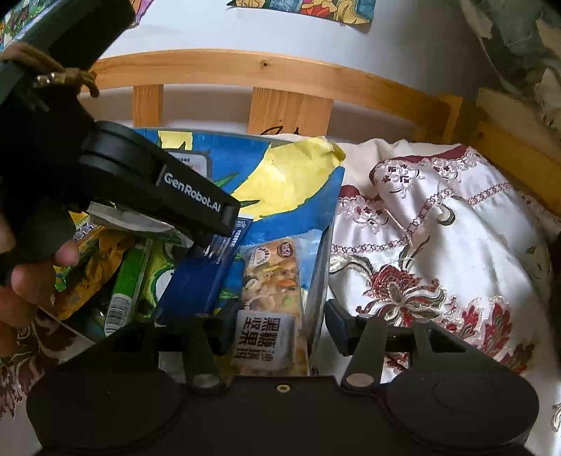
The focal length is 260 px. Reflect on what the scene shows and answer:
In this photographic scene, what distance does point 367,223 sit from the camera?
249 millimetres

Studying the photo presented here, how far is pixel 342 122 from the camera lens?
37.6cm

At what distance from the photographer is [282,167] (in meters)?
0.285

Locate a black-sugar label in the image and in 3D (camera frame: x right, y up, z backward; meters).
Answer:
[265, 339], at (-0.009, -0.046, -0.118)

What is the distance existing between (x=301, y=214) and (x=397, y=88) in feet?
0.914

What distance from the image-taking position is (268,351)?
112mm

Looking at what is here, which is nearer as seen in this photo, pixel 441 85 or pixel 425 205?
pixel 425 205

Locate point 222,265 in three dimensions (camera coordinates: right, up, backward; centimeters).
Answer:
(-4.5, -1.7, -18.7)

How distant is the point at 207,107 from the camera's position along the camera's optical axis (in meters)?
0.361

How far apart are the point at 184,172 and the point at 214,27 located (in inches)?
15.44

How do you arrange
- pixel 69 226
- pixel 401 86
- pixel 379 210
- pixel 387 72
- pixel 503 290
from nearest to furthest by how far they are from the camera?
pixel 69 226 < pixel 503 290 < pixel 379 210 < pixel 401 86 < pixel 387 72

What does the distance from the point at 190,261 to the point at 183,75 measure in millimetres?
292

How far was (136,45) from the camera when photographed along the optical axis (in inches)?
12.07

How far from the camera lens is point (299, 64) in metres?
0.307

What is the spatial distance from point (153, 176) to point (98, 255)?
0.458 ft

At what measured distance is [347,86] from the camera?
32.8 centimetres

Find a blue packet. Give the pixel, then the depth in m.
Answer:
(200, 281), 0.172 m

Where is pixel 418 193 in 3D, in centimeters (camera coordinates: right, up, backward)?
(12.0, 4.3, -20.9)
